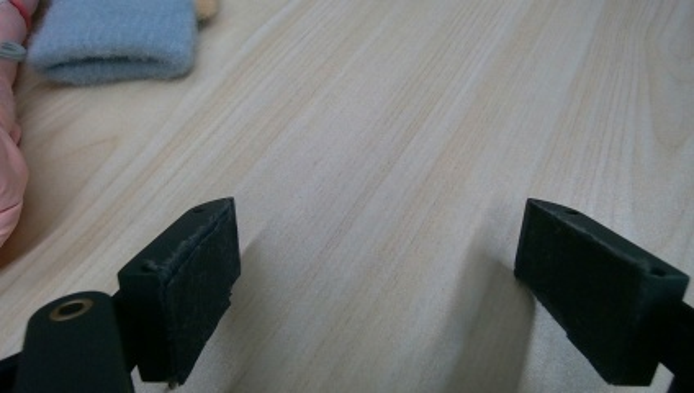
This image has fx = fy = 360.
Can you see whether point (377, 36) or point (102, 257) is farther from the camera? Point (377, 36).
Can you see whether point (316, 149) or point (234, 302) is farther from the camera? Point (316, 149).
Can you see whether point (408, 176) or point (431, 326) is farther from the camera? Point (408, 176).
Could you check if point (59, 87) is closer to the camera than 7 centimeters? No.
